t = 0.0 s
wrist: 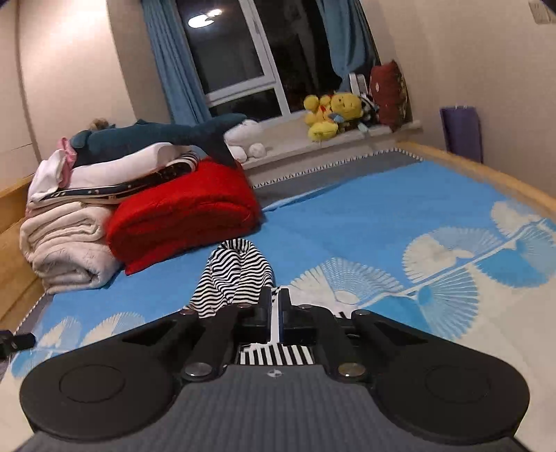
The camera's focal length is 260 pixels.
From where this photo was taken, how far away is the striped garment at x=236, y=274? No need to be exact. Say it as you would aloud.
sixty-six centimetres
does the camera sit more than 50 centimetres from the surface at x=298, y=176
yes
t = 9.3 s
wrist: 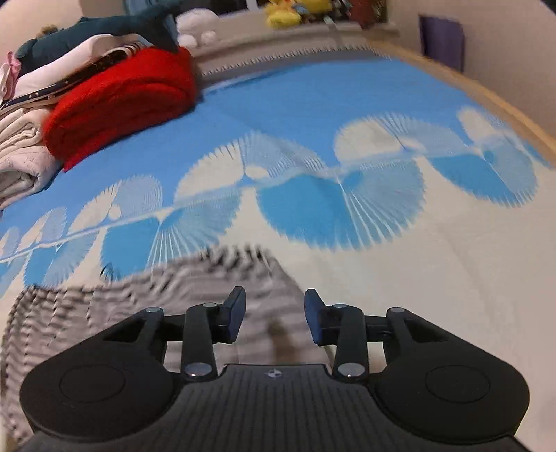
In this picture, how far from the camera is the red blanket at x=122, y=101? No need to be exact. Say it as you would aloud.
sixty-one centimetres
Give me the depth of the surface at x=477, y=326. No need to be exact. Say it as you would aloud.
twenty centimetres
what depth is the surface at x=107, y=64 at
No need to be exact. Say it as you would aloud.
sixty centimetres
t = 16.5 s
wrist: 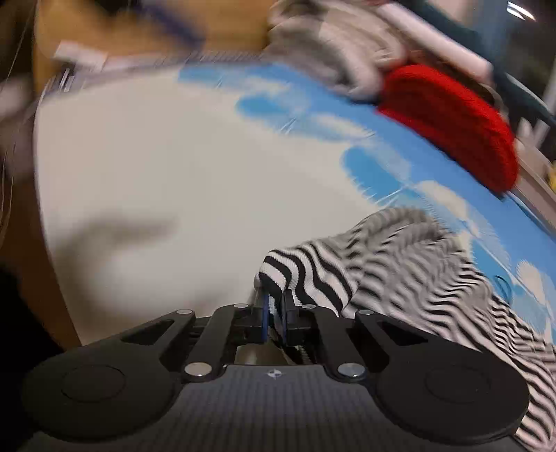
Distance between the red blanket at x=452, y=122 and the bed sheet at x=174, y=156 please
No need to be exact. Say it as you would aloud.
eighty-three centimetres
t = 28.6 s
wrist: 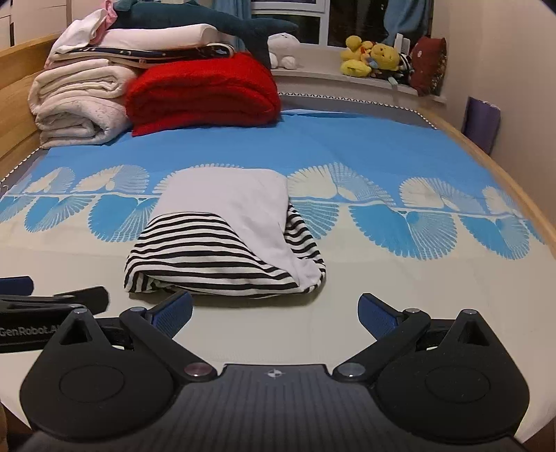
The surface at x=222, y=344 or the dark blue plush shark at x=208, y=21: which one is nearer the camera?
the surface at x=222, y=344
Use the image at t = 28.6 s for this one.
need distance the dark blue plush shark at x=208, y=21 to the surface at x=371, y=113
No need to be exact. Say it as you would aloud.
eighty-five centimetres
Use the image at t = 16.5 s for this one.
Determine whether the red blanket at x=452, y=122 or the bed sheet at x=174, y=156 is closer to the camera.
the bed sheet
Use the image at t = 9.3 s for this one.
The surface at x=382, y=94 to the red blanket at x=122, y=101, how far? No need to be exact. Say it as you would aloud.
seventy-six centimetres
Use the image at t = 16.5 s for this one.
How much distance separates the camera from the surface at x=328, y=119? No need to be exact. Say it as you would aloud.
sixty-three centimetres
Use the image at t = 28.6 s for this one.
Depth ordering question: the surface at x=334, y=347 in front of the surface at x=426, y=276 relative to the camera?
yes
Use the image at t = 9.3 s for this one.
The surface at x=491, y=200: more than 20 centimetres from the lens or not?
yes
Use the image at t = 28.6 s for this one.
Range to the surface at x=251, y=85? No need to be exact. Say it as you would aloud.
seventy-eight centimetres
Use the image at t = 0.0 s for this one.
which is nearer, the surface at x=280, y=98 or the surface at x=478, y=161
the surface at x=478, y=161
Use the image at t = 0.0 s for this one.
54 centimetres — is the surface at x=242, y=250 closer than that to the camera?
no
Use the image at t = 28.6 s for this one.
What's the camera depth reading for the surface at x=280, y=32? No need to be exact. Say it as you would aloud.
seventy-seven centimetres
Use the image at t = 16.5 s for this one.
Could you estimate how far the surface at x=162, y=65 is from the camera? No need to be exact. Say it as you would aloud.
seventy-three centimetres
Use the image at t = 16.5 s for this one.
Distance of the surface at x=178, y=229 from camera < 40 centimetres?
yes
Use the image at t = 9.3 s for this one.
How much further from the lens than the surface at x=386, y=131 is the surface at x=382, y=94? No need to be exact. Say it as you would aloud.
twelve centimetres
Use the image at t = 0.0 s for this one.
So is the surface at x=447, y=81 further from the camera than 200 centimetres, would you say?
no
